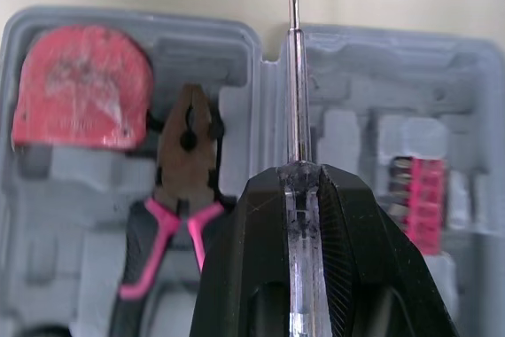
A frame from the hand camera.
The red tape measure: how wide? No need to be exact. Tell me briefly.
About 58 mm across.
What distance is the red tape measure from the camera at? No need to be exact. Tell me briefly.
The red tape measure sits about 156 mm away.
